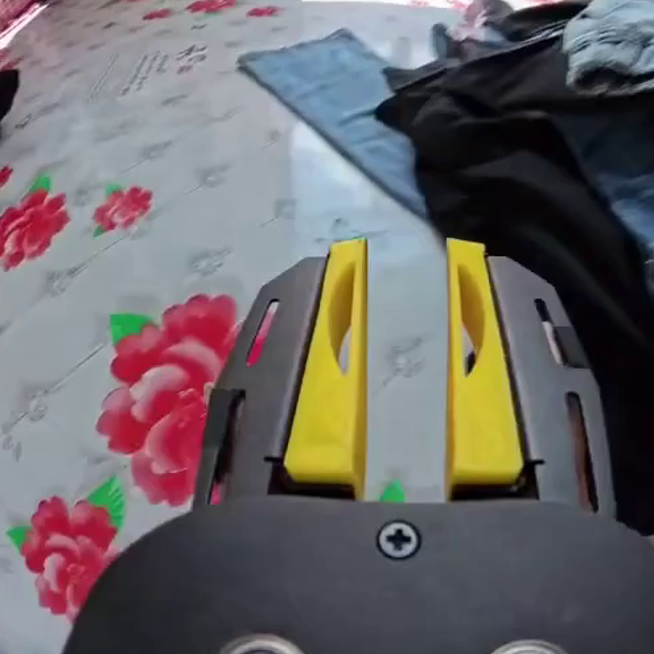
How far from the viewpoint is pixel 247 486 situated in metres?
0.066

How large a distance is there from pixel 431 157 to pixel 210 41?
2.368 ft

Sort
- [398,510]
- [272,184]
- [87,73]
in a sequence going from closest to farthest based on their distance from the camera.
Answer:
1. [398,510]
2. [272,184]
3. [87,73]

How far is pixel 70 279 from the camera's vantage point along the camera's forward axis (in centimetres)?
47.0

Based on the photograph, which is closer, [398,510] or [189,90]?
[398,510]

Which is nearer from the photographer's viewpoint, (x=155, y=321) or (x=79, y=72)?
(x=155, y=321)

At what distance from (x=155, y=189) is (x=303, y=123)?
280mm

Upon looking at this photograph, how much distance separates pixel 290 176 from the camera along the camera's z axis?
21.38 inches

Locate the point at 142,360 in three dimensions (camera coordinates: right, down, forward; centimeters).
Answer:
(-21.9, 4.5, 42.3)

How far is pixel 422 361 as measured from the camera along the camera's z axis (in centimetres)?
42.0

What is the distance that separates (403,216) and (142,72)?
73.5 centimetres

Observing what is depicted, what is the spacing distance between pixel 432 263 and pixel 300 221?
0.630ft

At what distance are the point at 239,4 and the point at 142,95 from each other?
0.553 m

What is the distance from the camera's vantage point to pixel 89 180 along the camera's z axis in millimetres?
551

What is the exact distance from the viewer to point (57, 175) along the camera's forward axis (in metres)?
0.560

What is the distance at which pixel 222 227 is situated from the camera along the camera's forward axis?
502mm

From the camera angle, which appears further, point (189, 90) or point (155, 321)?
point (189, 90)

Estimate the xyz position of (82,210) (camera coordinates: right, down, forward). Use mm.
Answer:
(-403, -167, 522)

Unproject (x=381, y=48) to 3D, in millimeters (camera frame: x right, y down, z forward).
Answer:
(114, -673, 735)

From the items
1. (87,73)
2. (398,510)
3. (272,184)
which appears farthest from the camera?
(87,73)

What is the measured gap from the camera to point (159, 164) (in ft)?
1.838

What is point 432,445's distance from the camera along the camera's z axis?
381mm

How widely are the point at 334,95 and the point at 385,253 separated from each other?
382 millimetres
